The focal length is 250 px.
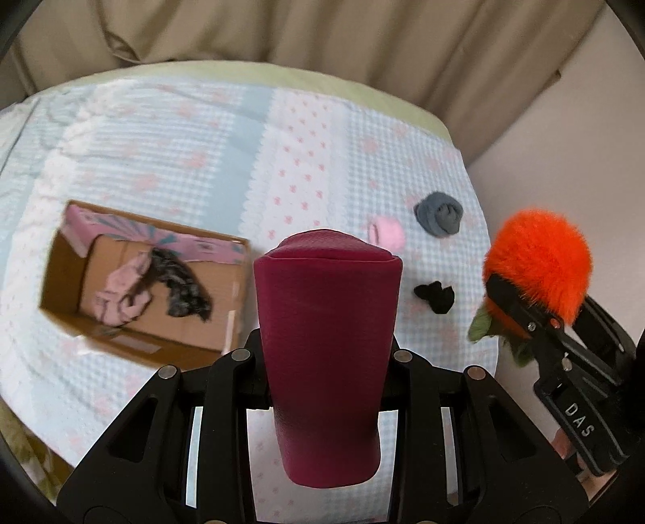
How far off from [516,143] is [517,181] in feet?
0.429

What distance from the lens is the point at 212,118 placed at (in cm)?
44.6

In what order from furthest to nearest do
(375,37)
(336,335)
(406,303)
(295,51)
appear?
(295,51)
(375,37)
(406,303)
(336,335)

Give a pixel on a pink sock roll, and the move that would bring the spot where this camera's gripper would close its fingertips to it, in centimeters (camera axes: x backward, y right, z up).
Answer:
[389,234], offset (-26.4, 11.0, 5.6)

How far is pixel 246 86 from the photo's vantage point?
49.6cm

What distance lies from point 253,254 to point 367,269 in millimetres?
340

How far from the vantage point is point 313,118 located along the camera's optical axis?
50.8 centimetres

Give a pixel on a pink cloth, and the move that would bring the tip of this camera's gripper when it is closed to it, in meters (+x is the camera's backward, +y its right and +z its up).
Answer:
(121, 294), offset (-0.142, -0.296, -0.035)

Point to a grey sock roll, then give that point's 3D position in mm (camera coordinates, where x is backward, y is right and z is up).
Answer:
[440,214], at (-419, 216, 61)

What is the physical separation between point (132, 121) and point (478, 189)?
1048 millimetres

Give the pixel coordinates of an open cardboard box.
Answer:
(69, 319)

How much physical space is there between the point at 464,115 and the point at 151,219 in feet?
2.853

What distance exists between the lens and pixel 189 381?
0.068m

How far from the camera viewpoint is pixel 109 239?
311mm

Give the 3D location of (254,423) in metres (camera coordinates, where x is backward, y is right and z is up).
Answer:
(-0.285, -0.100, -0.257)

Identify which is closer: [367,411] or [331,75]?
[367,411]

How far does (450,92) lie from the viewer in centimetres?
62.5

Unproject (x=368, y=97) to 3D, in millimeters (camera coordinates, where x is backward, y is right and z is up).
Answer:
(-599, 129, 421)

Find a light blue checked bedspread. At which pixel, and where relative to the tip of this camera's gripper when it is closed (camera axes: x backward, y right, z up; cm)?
(202,141), offset (-29.3, -24.1, 24.7)

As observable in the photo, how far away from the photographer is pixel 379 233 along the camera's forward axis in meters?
0.400

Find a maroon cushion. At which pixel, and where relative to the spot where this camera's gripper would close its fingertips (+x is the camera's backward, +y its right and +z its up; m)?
[327,343], offset (0.067, 0.002, 0.009)

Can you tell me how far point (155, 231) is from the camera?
275mm

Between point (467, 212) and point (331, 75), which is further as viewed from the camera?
point (331, 75)
